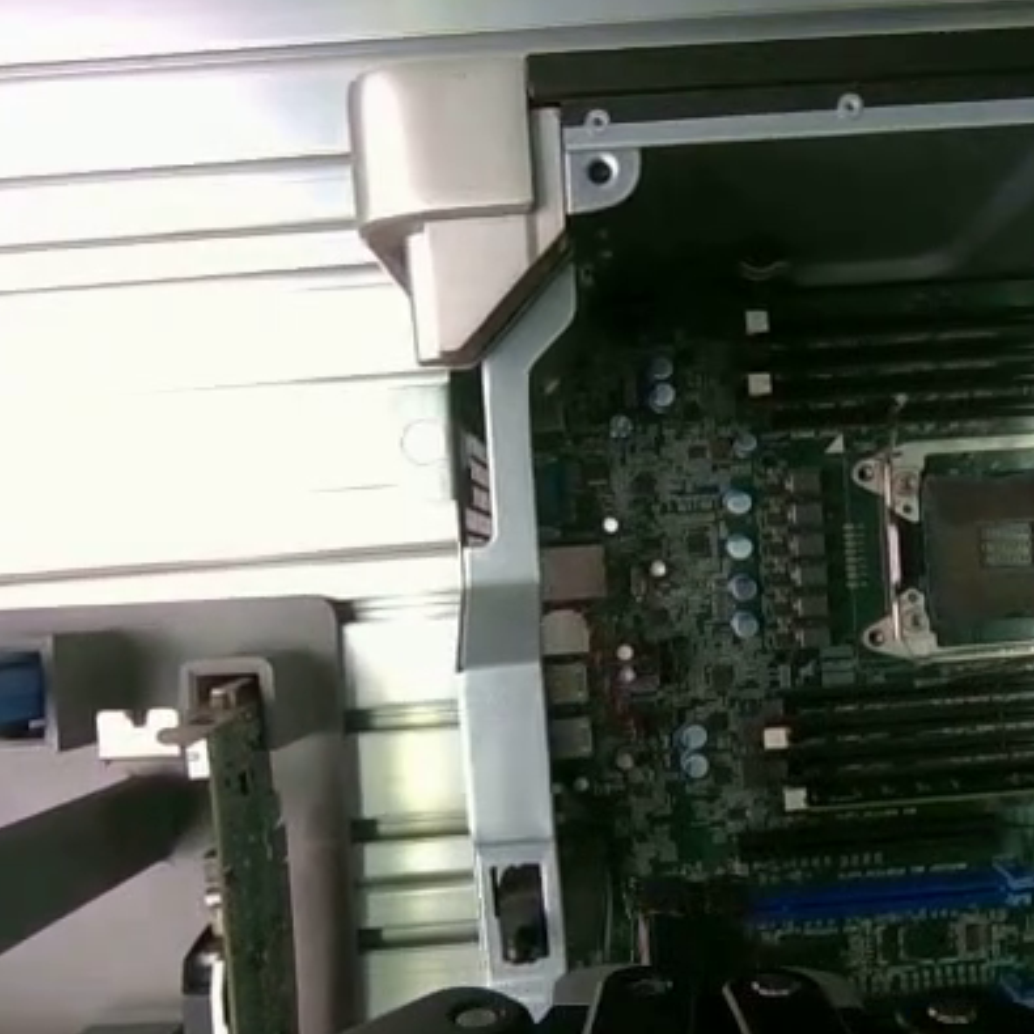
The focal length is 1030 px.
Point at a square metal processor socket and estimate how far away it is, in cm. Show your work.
Pixel: (1011, 551)
Edges: (1005, 474), (1011, 618)
Apparent size = √((1011 − 1005)² + (618 − 474)²) = 144 px
True size ≈ 4.9 cm
Distance = focal length × true size / apparent size = 1030 × 4.9 / 144 = 35.0 cm
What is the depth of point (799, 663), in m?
0.352
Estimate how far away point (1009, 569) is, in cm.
35.1
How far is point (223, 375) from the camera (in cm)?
36.6
